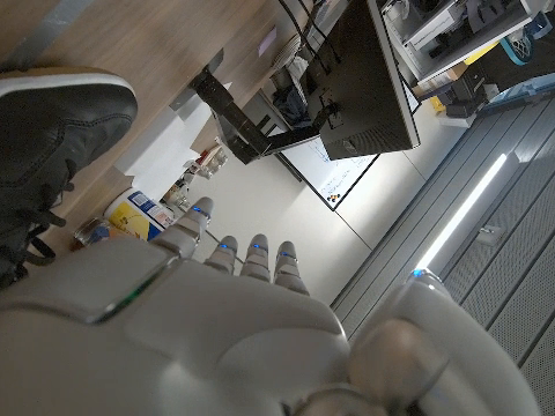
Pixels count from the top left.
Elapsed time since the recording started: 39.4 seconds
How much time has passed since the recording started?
39.4 seconds
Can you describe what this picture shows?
A pale robot hand with small blue lights on its fingers reaches toward a cluttered wooden surface with a black shoe, while a monitor on an arm and a long bright ceiling light appear beyond it in a tilted view.
Of the two, the shoe at 21,173 and point 145,112, which is closest to the camera? Tell me briefly.
I'd say the shoe at 21,173.
Between point 497,313 and point 119,124, which is at greater depth? Tell me briefly.
My answer is point 497,313.
Point 482,240: how much farther than point 30,217, in centimeters? Tell me briefly.
It's 131.8 cm deeper.
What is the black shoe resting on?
The black shoe is on a wooden surface.
What is the depth value of point 8,201, in centimeters? Tell me briefly.
Around 18.0 cm.
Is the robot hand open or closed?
The hand is open, with its fingers extended and nothing in its grasp.
